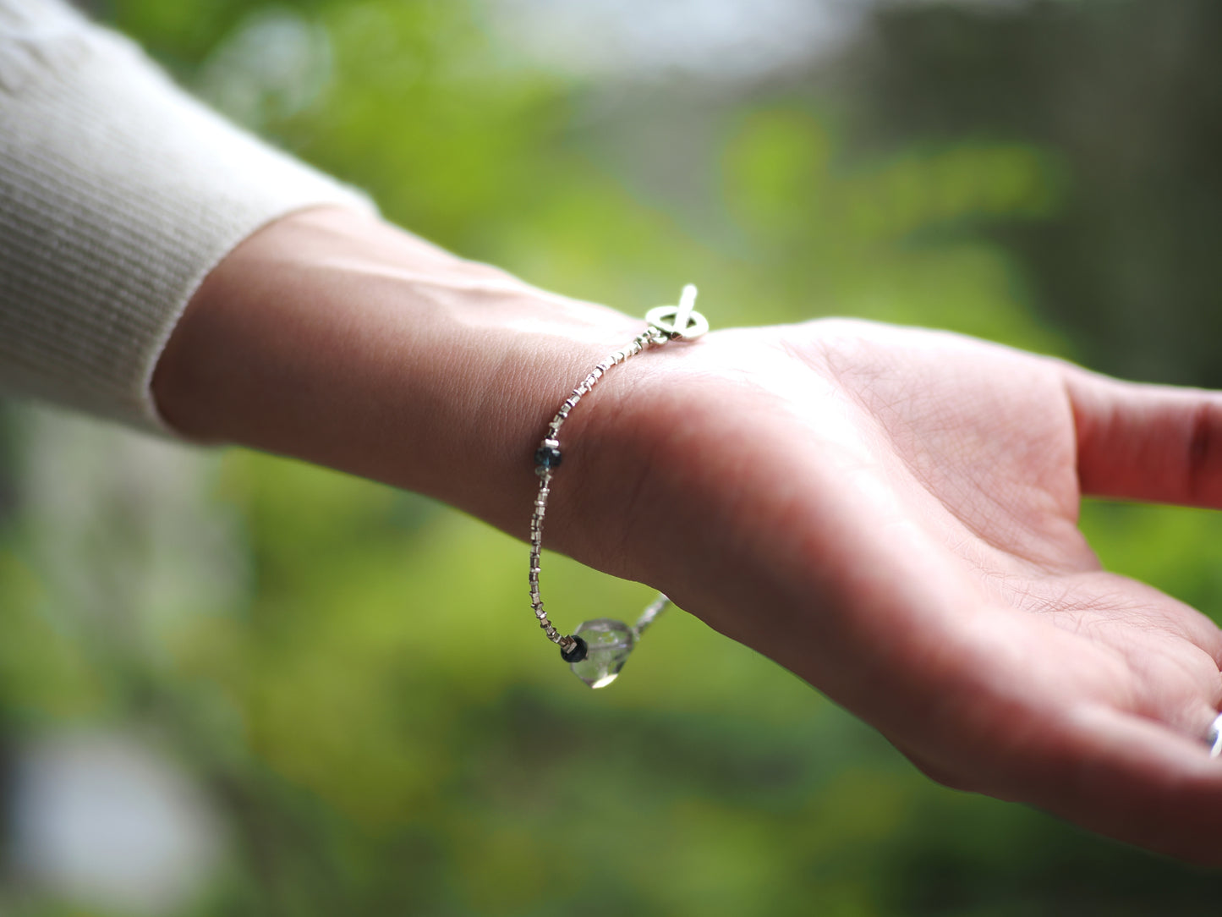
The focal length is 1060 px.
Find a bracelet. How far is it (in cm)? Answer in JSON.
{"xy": [600, 632], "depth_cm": 19.8}
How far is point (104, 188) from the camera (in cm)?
19.7
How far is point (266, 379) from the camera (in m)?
0.20
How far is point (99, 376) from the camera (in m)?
0.20
